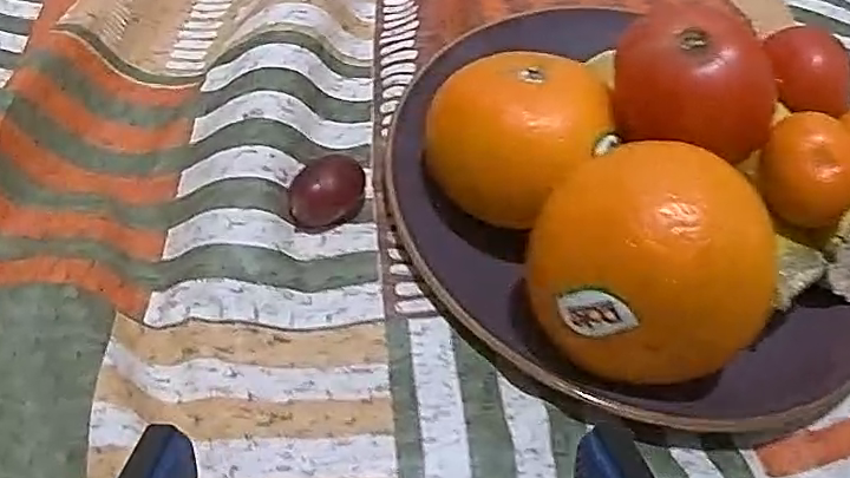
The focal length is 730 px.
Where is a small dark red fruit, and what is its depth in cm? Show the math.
Pixel: (326, 190)
Endpoints: (287, 194), (364, 194)
Apparent size = 364 - 287 = 77 px
Real size: about 2.4 cm
Depth = focal length * real size / apparent size = 730 * 2.4 / 77 = 22.8 cm
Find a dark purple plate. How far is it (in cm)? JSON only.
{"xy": [837, 365], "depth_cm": 19.2}
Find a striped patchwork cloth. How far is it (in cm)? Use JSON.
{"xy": [152, 82], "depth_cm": 27.7}
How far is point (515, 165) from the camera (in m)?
0.205
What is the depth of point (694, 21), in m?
0.186
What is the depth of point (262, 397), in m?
0.192
